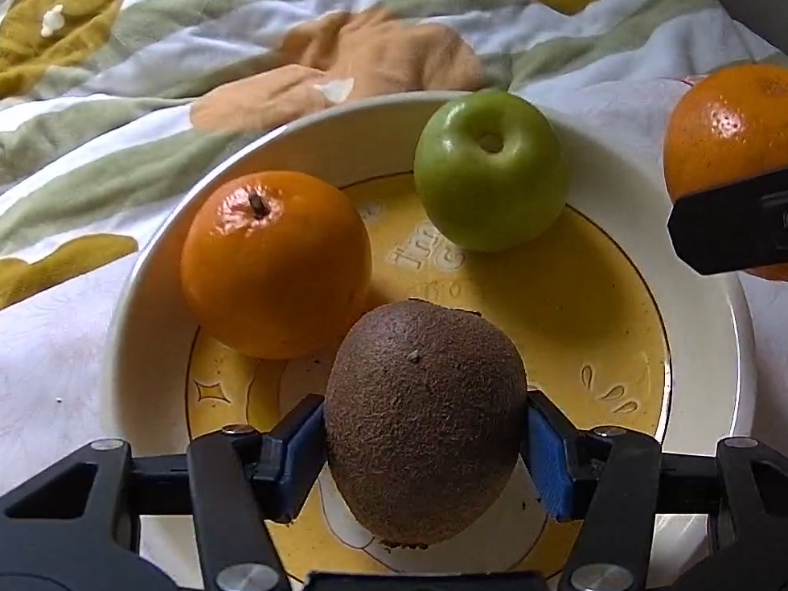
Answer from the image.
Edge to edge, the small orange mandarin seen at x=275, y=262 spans 2.4 in.
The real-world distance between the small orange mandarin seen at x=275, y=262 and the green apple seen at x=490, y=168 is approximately 2.8 in.
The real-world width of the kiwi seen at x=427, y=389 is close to 1.8 in.
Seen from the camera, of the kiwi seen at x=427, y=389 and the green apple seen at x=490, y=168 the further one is the green apple.
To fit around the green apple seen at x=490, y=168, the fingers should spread 1.9 in.
